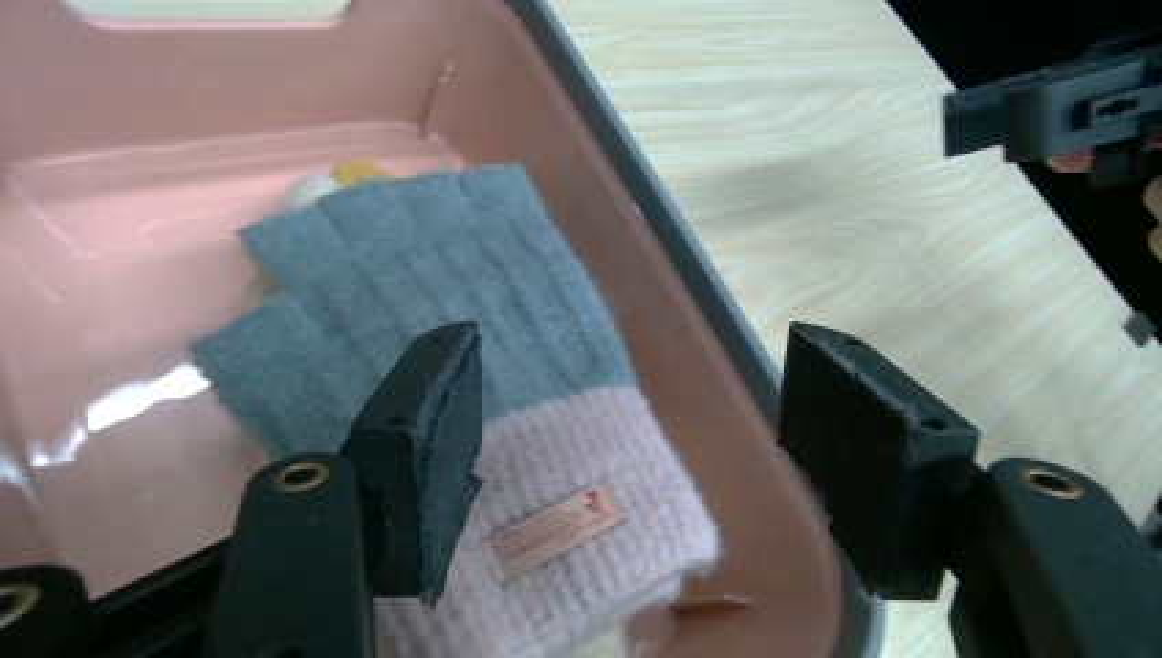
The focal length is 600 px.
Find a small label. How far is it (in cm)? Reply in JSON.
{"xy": [557, 527], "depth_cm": 13.2}
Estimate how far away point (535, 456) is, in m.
0.139
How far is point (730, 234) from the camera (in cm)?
34.2
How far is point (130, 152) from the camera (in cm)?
21.5
